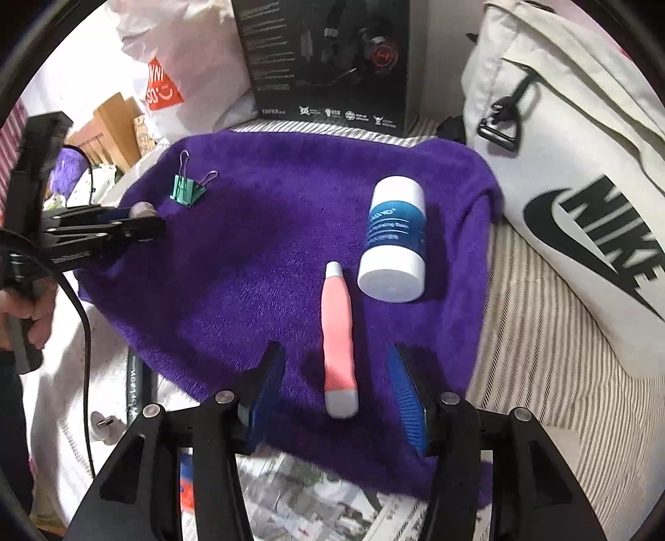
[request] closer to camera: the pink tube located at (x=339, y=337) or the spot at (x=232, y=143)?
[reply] The pink tube located at (x=339, y=337).
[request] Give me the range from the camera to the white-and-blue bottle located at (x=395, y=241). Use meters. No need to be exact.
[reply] 0.13 meters.
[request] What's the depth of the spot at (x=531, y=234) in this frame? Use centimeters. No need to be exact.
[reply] 15 centimeters.
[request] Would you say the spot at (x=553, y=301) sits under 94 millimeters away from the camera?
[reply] Nope.
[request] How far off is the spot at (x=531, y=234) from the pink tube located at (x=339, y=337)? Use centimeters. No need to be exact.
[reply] 16 centimeters.
